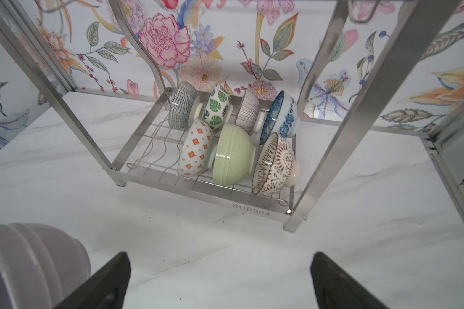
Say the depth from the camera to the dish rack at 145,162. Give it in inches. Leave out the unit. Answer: 18.6
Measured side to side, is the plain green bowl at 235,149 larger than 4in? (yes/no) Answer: No.
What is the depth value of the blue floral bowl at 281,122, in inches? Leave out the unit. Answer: 14.1
